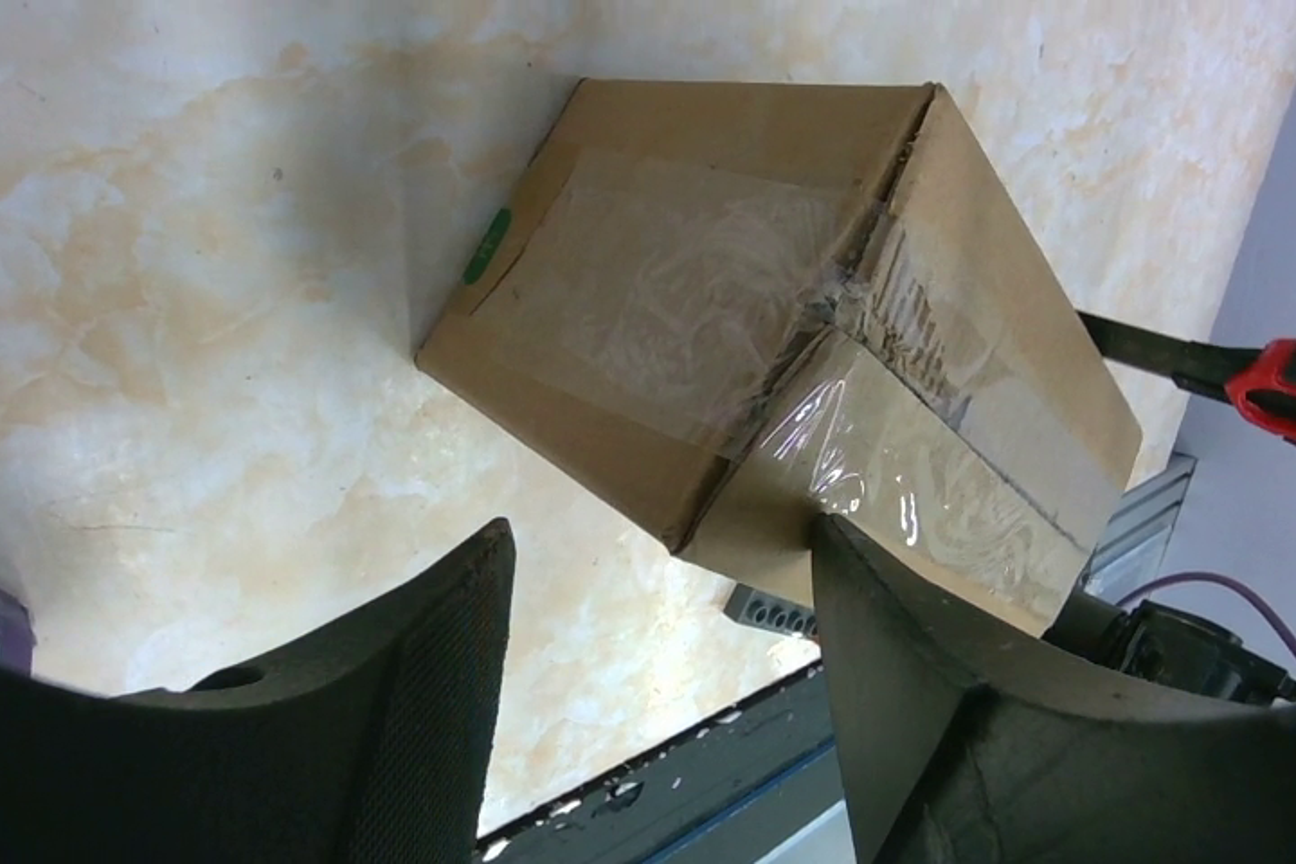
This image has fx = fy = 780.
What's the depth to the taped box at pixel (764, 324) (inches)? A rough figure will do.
5 in
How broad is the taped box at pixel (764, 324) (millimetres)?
92 mm
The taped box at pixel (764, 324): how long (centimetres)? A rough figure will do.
20 cm
